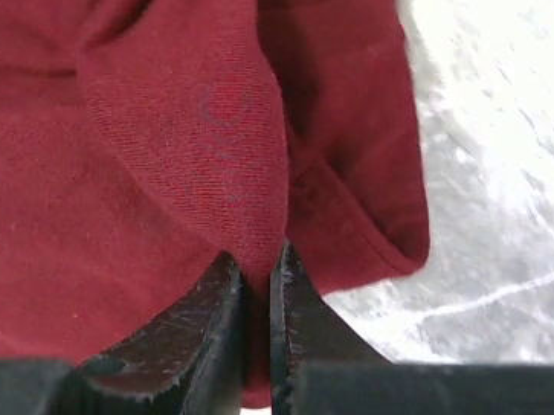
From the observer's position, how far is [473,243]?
216 mm

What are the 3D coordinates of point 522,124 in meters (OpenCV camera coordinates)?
(0.083, -0.028, 0.200)

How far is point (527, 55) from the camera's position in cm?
19.3

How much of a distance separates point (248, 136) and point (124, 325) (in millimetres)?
105

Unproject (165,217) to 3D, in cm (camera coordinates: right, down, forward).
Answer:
(-3.7, 0.3, 20.2)

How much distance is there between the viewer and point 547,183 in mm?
206

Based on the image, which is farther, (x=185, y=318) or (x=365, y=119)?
(x=365, y=119)

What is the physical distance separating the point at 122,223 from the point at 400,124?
0.10 meters

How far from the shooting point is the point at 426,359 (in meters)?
0.23

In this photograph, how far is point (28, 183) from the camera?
0.21 metres

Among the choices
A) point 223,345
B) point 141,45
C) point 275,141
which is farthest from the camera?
point 141,45

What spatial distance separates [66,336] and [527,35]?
194 mm

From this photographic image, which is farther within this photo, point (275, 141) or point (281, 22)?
point (281, 22)

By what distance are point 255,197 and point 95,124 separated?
0.277 ft

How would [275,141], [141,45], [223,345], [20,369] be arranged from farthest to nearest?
[141,45] → [275,141] → [223,345] → [20,369]

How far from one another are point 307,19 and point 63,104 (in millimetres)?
89

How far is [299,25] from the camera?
0.19m

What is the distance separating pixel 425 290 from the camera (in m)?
0.23

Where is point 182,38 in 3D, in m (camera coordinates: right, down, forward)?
(-0.028, -0.049, 0.173)

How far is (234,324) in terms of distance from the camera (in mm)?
94

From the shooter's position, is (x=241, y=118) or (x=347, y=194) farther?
(x=347, y=194)

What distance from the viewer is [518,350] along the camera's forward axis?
228mm
